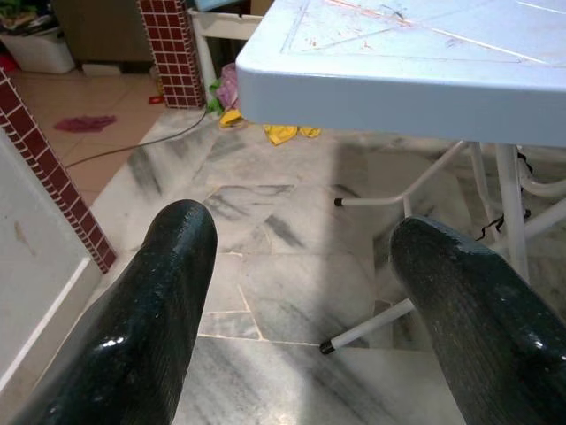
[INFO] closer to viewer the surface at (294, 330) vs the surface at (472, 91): surface at (472, 91)
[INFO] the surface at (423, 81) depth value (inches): 9.1
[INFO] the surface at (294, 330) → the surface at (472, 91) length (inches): 29.3
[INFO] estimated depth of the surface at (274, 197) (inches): 46.6
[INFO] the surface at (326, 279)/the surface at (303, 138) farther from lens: surface at (303, 138)
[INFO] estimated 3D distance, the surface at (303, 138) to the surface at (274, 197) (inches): 13.5
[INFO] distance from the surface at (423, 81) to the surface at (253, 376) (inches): 29.5
